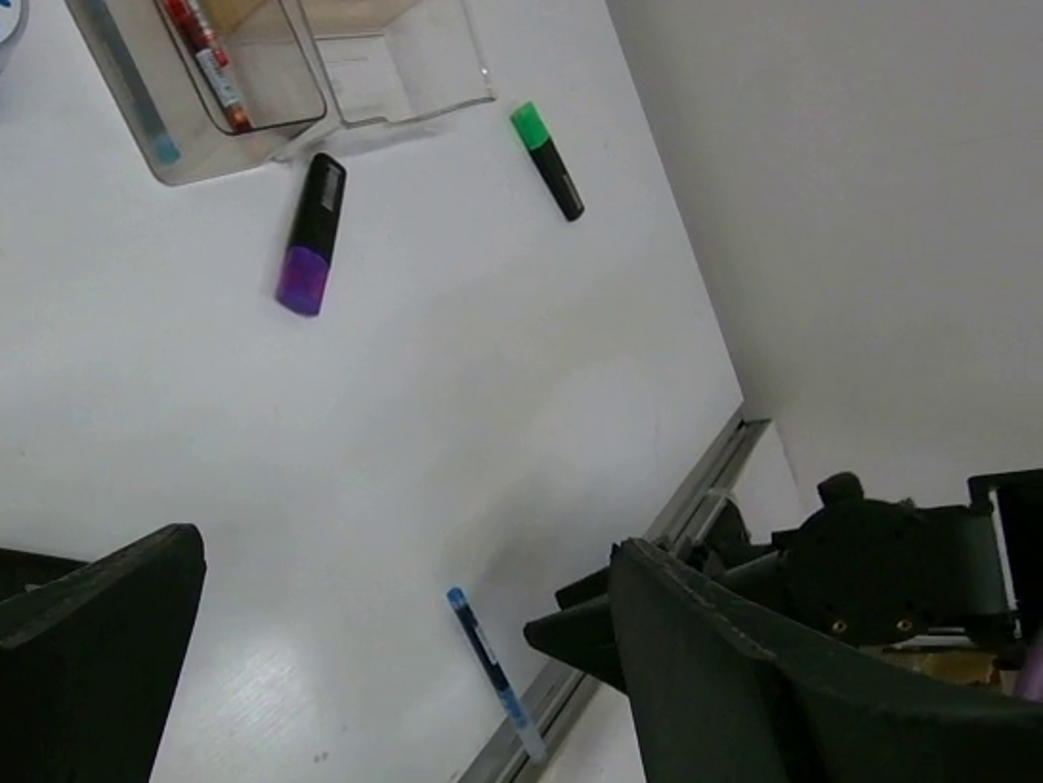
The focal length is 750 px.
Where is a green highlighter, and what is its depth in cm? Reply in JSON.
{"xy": [528, 123], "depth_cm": 62.6}
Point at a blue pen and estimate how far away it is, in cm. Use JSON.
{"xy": [510, 701], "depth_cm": 50.6}
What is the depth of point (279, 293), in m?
0.419
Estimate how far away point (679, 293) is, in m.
0.820
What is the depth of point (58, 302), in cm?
33.5
